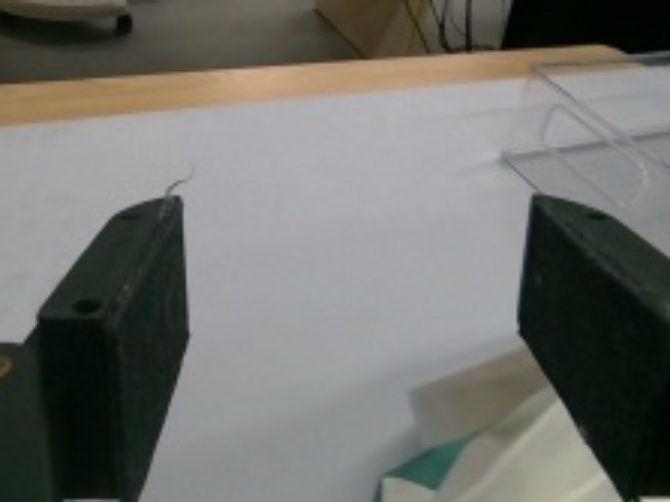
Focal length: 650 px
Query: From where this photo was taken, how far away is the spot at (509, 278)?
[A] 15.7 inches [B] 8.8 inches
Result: [A] 15.7 inches
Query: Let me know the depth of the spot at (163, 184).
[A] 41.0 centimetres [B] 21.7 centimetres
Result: [A] 41.0 centimetres
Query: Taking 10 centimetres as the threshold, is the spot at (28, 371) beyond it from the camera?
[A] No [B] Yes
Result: [A] No
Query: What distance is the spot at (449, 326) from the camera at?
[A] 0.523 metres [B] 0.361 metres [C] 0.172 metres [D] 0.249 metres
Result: [B] 0.361 metres
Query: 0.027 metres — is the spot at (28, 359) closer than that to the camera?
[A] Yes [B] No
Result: [B] No
